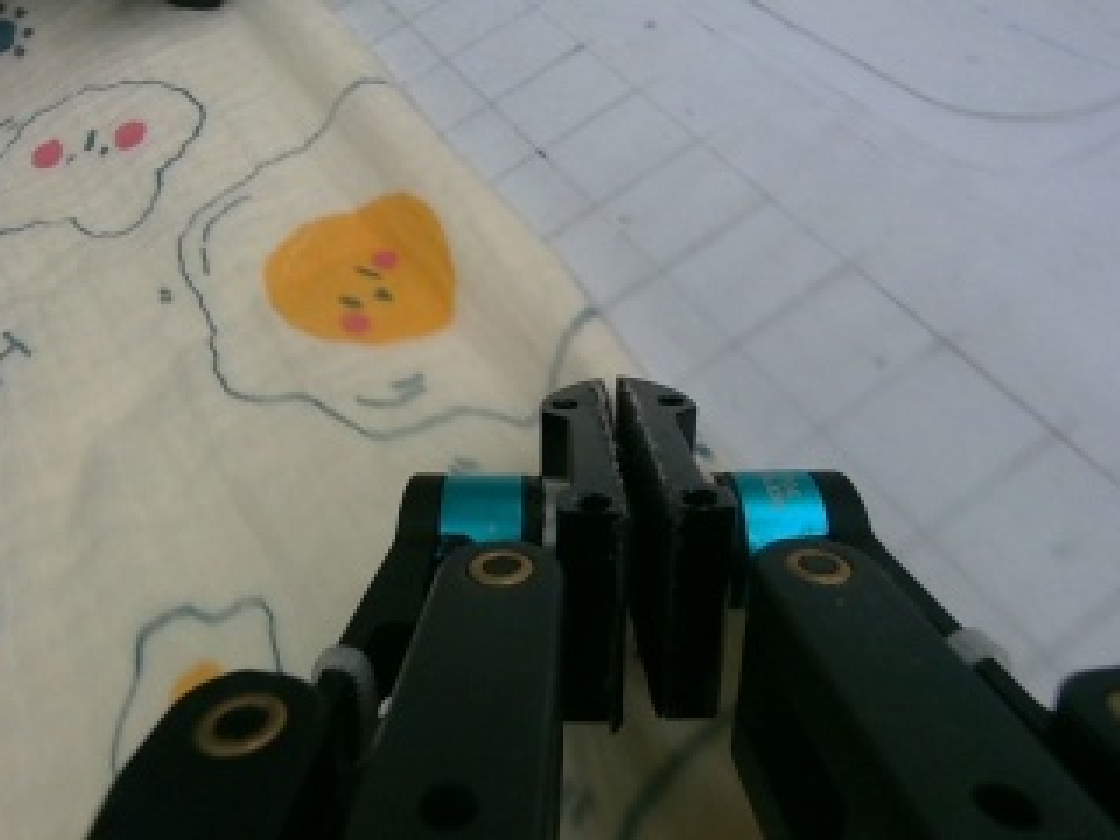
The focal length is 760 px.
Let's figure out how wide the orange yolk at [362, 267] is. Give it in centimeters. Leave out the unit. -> 3.3
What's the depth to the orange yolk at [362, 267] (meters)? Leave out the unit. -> 0.144
